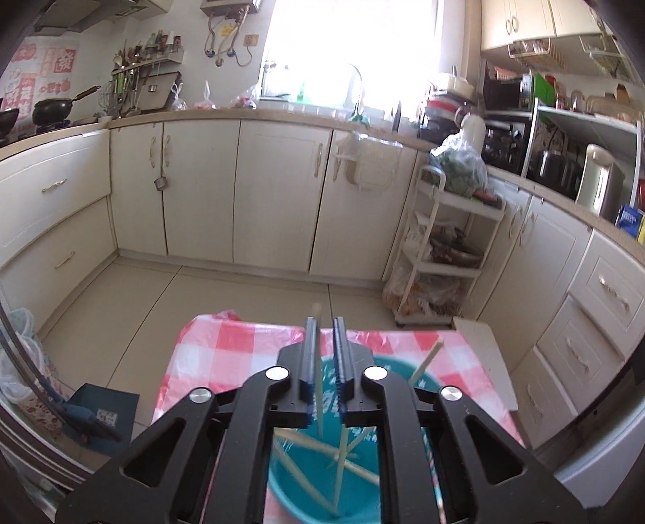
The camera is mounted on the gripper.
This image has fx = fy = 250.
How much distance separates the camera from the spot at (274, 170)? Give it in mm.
Approximately 948 mm

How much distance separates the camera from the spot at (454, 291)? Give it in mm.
Approximately 1041 mm

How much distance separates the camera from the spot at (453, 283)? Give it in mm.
Approximately 1043 mm

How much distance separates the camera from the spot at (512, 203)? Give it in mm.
Approximately 767 mm

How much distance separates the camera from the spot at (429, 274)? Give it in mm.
Approximately 1043 mm

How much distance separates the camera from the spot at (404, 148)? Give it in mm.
Approximately 912 mm

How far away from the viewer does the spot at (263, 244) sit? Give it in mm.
Approximately 1114 mm

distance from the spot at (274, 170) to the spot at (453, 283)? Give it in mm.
Approximately 940 mm

